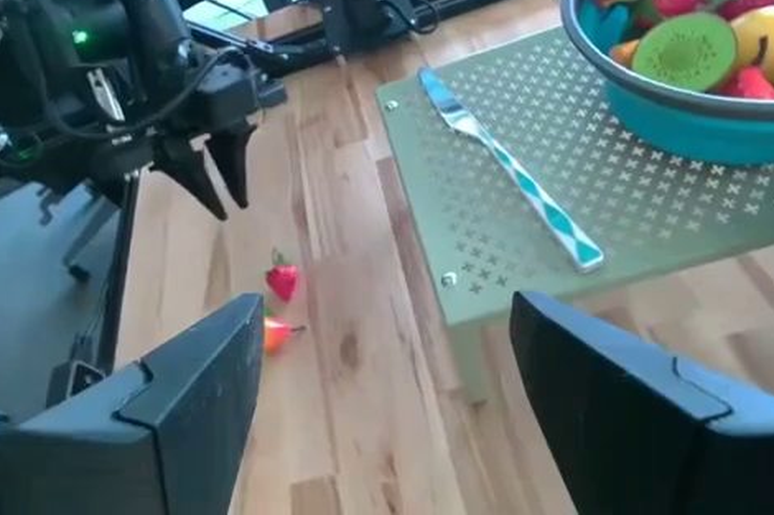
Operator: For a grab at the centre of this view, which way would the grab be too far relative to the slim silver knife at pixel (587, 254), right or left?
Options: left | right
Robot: left
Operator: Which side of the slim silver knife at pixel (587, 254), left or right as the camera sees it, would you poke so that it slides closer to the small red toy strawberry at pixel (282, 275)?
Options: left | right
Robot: right
